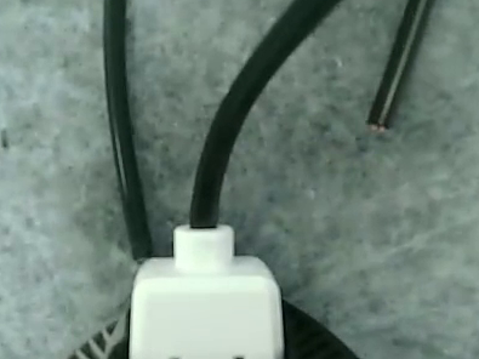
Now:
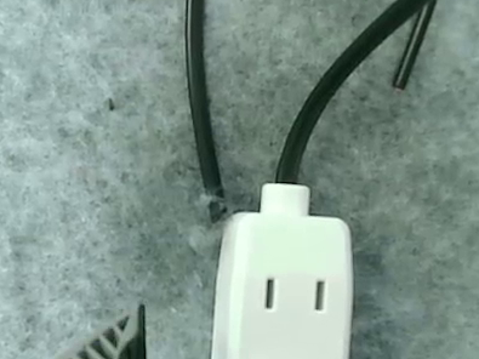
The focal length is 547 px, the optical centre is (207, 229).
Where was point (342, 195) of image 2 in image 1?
[291, 244]
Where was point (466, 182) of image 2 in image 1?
[445, 229]
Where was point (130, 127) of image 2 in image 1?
[33, 164]
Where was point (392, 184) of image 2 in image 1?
[353, 232]
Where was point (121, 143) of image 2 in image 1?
[24, 183]
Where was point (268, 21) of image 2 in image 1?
[206, 29]
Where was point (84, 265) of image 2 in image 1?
out of view
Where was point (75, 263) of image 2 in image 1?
out of view
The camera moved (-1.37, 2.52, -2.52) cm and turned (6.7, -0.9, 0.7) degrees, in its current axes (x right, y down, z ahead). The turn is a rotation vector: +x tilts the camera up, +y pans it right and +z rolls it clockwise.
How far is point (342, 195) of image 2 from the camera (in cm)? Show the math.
Same point in image 1: (291, 244)
Lens distortion: small
Corrected for the turn = (291, 244) rotated by (-6.7, 0.9, -0.7) degrees = (301, 308)
Shift in y = 308 - 195 = 113 px
Pixels from centre = 308 - 229 = 79 px
Depth = (focal length * move down - pixels from centre * move ahead) / shift = (547 * 2.52 - 79 * (-2.52)) / 113 = (1378.44 - (-199.08)) / 113 = 1577.52 / 113 = 14.0 cm
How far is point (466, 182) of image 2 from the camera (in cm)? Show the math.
Same point in image 1: (445, 229)
Lens distortion: small
Corrected for the turn = (445, 229) rotated by (-6.7, 0.9, -0.7) degrees = (457, 290)
Shift in y = 290 - 182 = 108 px
Pixels from centre = 290 - 229 = 61 px
Depth = (focal length * move down - pixels from centre * move ahead) / shift = (547 * 2.52 - 61 * (-2.52)) / 108 = (1378.44 - (-153.72)) / 108 = 1532.16 / 108 = 14.2 cm
